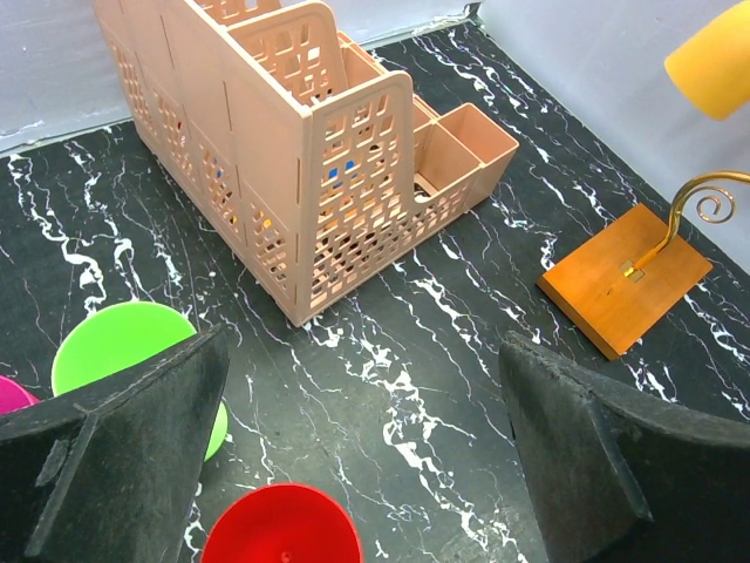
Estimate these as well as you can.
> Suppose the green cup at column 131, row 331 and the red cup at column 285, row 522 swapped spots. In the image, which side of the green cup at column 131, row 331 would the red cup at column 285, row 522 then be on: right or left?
left
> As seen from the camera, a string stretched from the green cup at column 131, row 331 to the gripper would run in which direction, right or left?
right
